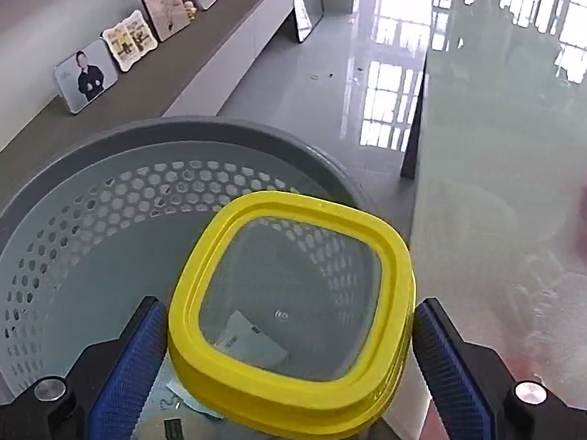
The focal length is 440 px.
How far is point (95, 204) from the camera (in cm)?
33.0
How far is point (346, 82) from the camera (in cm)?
178.5
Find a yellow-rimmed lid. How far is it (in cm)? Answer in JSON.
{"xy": [296, 292], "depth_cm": 13.2}
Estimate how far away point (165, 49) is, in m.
1.126
